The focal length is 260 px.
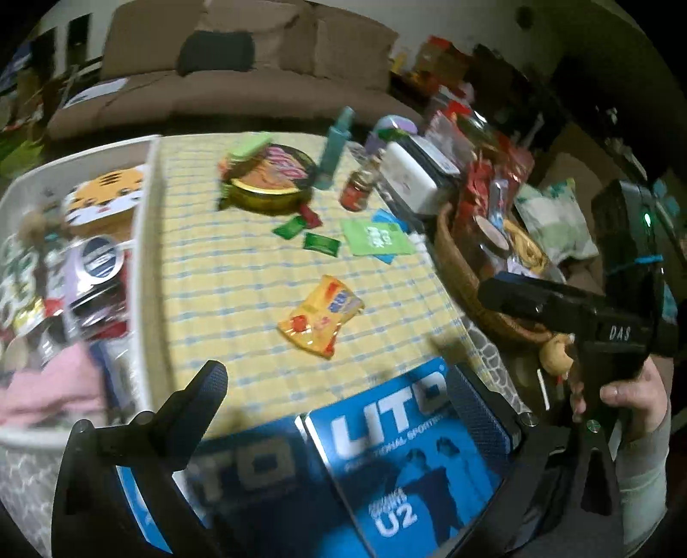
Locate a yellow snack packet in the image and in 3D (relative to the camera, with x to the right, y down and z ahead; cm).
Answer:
[322, 317], at (-1.7, 3.7, 30.1)

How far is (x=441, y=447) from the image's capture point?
21.0 centimetres

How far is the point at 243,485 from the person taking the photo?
14.9 cm

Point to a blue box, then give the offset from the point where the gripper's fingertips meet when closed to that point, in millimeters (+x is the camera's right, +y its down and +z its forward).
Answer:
(408, 463), offset (64, 127, 63)

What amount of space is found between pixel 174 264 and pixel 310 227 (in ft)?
0.69

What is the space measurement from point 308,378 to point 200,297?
159 mm

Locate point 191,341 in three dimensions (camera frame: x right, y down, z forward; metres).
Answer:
(-0.160, 0.062, 0.254)

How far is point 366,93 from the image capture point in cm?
117.8

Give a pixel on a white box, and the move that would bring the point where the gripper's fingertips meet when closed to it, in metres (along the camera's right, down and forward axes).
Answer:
(144, 274), offset (-0.178, -0.044, 0.066)

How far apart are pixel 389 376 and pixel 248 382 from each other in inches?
6.48

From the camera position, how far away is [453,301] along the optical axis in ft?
1.35

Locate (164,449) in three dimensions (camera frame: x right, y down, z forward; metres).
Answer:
(-0.052, 0.050, 0.056)

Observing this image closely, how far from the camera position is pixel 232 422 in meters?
0.22

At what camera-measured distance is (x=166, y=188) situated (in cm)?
36.5

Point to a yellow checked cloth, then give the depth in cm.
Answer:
[240,274], 32.3 cm

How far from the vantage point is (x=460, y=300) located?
413 millimetres

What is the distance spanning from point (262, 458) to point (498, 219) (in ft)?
1.87

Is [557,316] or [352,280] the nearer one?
[557,316]

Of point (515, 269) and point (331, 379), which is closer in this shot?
point (331, 379)

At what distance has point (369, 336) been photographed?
33.4 cm

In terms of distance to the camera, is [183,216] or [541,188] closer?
[183,216]

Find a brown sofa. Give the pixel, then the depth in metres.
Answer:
(240, 81), 0.811 metres
